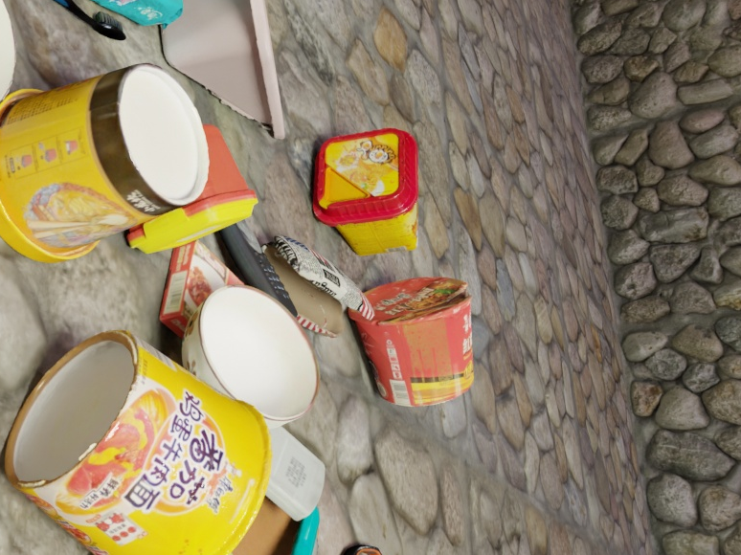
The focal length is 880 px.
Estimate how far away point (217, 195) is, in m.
0.637
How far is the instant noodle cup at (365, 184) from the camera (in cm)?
99.6
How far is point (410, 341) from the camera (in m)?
0.927
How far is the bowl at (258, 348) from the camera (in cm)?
66.7
